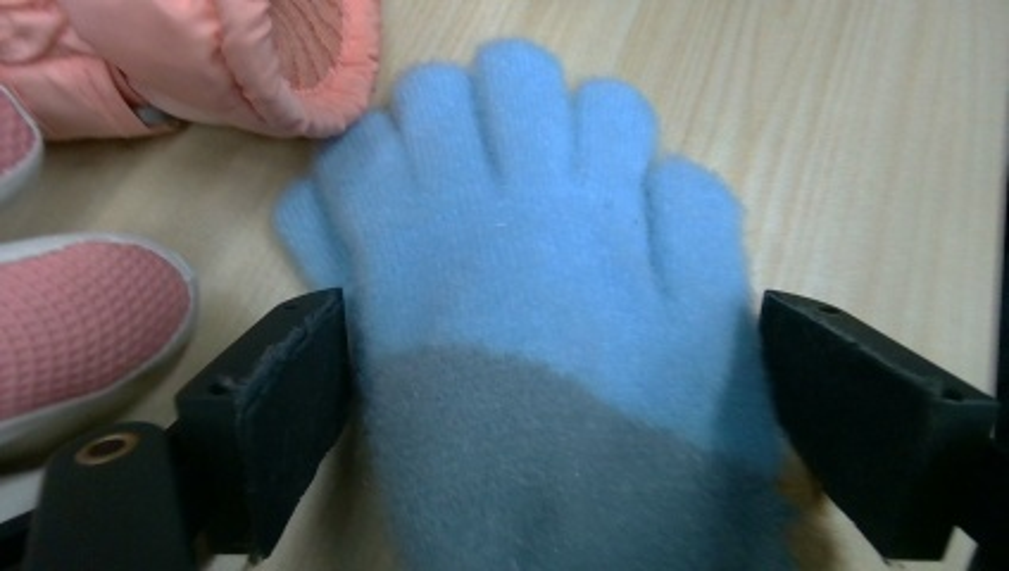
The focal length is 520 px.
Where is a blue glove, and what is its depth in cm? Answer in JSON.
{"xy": [524, 358], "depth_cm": 8.3}
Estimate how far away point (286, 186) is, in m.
0.113
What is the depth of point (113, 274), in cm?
7.8
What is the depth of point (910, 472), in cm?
6.3
